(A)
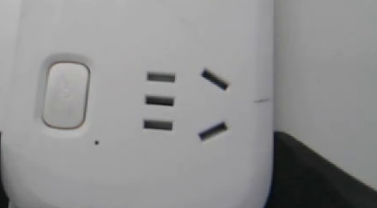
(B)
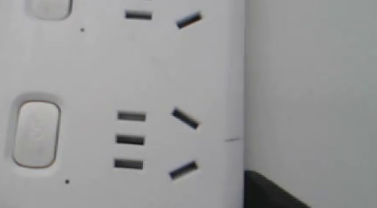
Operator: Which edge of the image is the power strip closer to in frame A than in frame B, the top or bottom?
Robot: top
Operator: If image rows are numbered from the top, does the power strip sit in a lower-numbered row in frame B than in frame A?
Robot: no
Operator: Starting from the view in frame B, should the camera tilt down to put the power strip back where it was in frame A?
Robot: yes
